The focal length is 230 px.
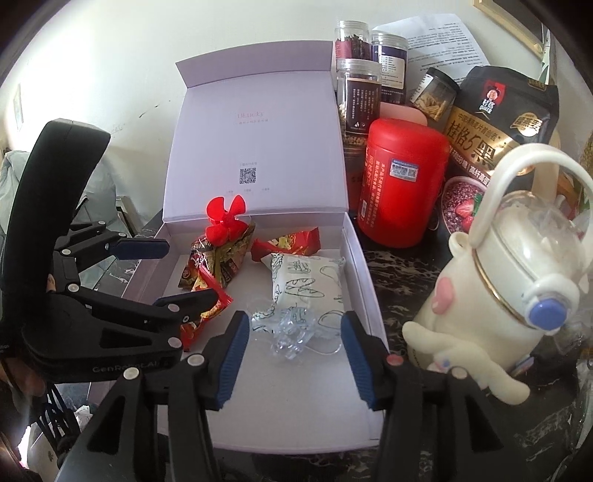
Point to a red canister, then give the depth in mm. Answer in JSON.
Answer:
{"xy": [400, 185], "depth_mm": 220}

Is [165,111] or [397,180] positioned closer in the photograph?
[397,180]

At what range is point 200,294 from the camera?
0.465 feet

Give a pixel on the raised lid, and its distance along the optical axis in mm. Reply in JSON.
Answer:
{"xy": [256, 148], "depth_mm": 247}

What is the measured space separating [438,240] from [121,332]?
32.9cm

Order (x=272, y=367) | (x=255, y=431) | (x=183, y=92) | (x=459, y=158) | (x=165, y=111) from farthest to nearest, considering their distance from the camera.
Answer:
(x=165, y=111)
(x=183, y=92)
(x=459, y=158)
(x=272, y=367)
(x=255, y=431)

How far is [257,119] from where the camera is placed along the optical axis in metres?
0.25

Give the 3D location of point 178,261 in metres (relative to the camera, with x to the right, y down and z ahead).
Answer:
(-0.154, 0.007, 0.274)

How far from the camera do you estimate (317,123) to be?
246 millimetres

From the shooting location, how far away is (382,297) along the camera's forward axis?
232 millimetres

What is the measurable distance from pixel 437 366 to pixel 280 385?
0.404 feet

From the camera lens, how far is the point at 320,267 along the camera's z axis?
201 mm

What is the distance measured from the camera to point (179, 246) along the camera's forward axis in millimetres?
273

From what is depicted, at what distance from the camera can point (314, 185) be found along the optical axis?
0.24 m

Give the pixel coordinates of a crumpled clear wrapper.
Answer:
[293,330]

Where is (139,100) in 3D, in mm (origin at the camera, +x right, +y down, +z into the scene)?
(-424, -429, 405)

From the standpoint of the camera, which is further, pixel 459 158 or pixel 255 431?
pixel 459 158

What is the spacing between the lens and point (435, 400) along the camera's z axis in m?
0.06

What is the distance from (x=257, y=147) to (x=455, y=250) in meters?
0.23

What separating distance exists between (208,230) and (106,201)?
702mm
